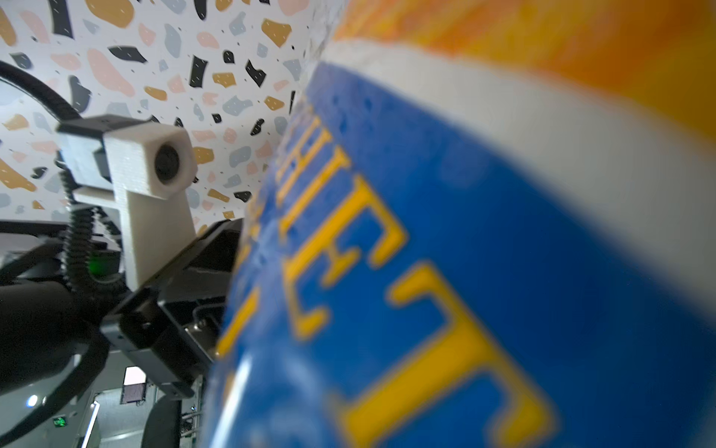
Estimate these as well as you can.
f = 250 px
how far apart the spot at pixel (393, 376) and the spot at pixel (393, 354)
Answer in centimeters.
0.5 centimeters
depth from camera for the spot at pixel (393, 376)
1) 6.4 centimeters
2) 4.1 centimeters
1
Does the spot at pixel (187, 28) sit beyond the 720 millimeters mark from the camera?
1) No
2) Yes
1
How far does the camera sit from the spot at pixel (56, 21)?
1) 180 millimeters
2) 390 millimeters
2
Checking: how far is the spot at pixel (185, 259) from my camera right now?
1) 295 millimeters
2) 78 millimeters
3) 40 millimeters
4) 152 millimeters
4
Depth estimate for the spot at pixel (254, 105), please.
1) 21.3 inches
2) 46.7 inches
1
